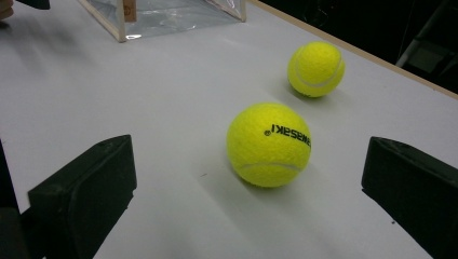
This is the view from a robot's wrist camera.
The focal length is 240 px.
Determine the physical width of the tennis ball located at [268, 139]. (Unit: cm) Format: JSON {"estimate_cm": 6.1}
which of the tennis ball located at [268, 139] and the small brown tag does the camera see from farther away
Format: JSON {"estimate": "small brown tag"}
